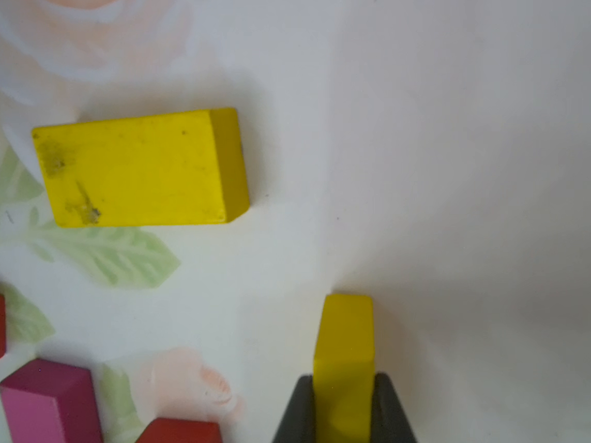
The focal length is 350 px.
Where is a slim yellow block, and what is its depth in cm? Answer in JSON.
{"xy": [139, 171], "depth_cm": 10.3}
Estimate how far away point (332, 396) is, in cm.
8.4
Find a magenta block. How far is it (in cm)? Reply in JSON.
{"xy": [49, 399], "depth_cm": 13.6}
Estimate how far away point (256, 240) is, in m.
0.118
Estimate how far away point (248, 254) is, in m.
0.120
